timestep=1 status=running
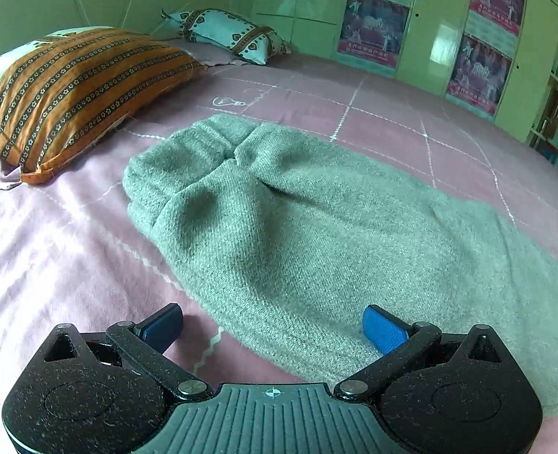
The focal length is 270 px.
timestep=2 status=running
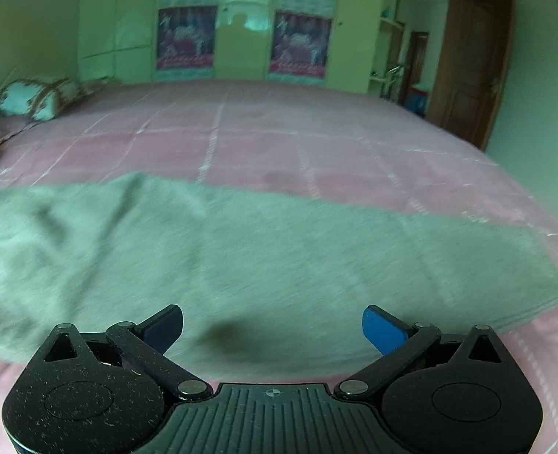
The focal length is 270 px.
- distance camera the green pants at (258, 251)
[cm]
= 22.4
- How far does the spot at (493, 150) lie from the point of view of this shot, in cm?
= 187.5
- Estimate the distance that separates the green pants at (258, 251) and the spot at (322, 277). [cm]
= 5.5
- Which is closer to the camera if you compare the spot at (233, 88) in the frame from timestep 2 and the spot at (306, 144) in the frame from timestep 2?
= spot at (306, 144) in the frame from timestep 2
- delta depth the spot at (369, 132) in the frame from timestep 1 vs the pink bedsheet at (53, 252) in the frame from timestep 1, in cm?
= 24.0
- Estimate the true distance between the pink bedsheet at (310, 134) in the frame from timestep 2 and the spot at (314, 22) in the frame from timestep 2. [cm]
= 154.2
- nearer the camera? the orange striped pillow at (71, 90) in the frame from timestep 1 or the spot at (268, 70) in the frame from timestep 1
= orange striped pillow at (71, 90) in the frame from timestep 1
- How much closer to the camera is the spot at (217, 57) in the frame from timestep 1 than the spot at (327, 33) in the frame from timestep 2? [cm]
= 89.1
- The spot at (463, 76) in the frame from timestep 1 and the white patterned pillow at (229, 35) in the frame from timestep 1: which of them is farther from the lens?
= spot at (463, 76) in the frame from timestep 1
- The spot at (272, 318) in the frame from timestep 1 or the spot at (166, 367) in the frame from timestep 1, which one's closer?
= spot at (166, 367) in the frame from timestep 1
